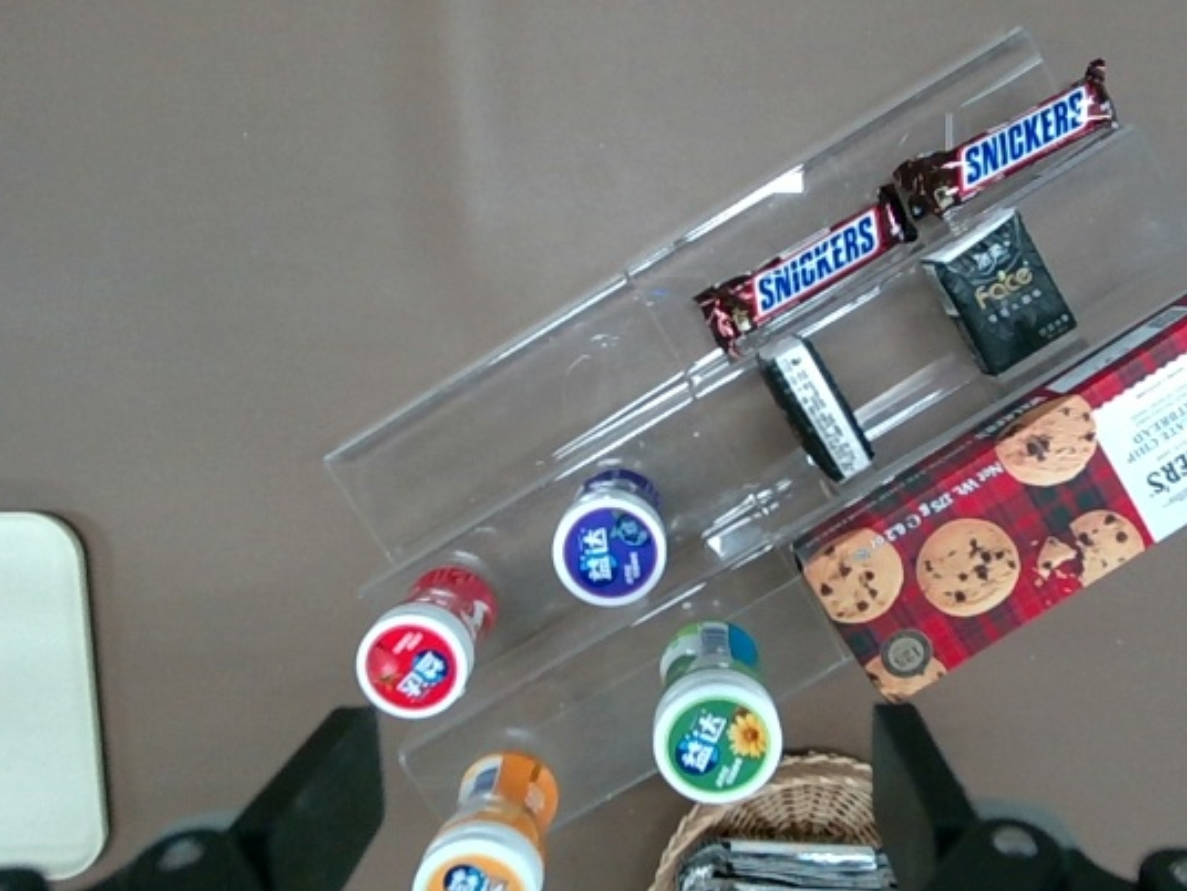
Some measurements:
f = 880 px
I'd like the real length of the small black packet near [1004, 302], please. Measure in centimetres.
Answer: Probably 7.4 centimetres.
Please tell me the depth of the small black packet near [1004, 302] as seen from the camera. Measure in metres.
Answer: I'd say 0.460 metres.
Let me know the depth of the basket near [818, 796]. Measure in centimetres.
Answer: The camera is 62.2 centimetres from the basket near [818, 796].
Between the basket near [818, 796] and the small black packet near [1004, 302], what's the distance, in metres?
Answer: The distance is about 0.374 metres.
